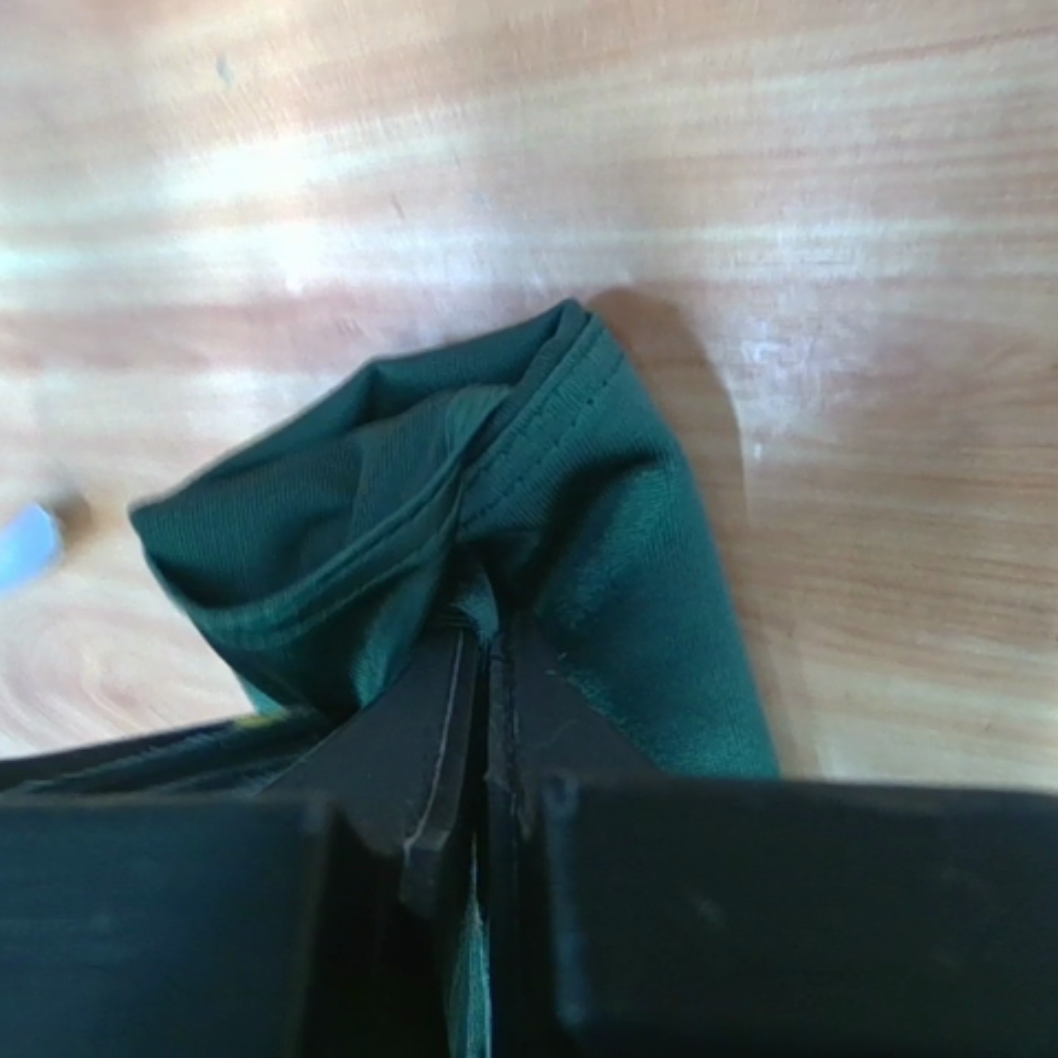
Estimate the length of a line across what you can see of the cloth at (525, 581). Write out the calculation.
Physical size ≈ 7.0 cm
Edge pixels: (237, 670), (707, 526)
Size in pixels = sqrt((707 - 237)^2 + (670 - 526)^2) = 492 px
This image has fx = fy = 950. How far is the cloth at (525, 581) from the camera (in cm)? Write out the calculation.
Distance from the camera = focal length * physical size / size in pixels = 950 * 7.0 / 492 = 13.5 cm
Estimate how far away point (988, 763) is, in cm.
12.7
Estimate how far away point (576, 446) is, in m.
0.133
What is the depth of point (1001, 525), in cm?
11.7
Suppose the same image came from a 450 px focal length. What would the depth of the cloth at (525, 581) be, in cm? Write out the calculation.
Distance from the camera = focal length * physical size / size in pixels = 450 * 7.0 / 492 = 6.4 cm
